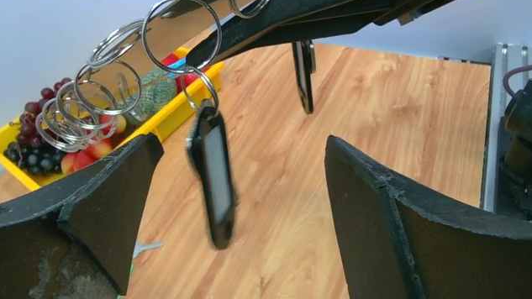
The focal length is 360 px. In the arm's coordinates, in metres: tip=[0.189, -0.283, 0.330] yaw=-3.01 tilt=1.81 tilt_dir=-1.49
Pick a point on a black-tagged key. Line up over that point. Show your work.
Black-tagged key: pixel (206, 134)
Where the gripper would land: (237, 143)
Offset right in the image: about -0.004 m
Offset up in the image: about -0.025 m (as if seen from straight overhead; perspective puts the point's pixel above the landing spot)
Image right, in the arm's axes = (cos(yaw), sin(yaw)) = (cos(-3.01), sin(-3.01)) = (-0.991, -0.131)
Image up, in the arm's axes = (-sin(yaw), cos(yaw)) = (0.131, -0.991)
Move = offset right * image right + offset up * image up = -0.004 * (-0.991, -0.131) + (-0.025) * (0.131, -0.991) = (0.001, 0.025) m
New position = tip + move = (0.189, -0.283) + (0.001, 0.025) = (0.190, -0.258) m
Length of the move = sqrt(0.001^2 + 0.025^2) = 0.025 m
Already lined up (within 0.02 m)? 0.025 >= 0.02, so no
